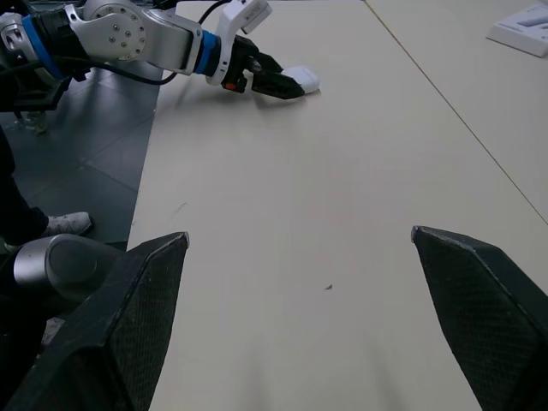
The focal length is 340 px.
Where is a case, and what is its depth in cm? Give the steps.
Position in the image: (302, 79)
Edge pixels: (291, 67), (317, 90)
Size in pixels = sqrt((317 - 291)**2 + (90 - 67)**2) = 35 px
Physical size ~ 4.9 cm
Distance = focal length * physical size / size in pixels = 340 * 4.9 / 35 = 47.6 cm
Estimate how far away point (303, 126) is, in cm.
40.8
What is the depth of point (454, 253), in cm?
8.2
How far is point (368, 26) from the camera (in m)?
0.577
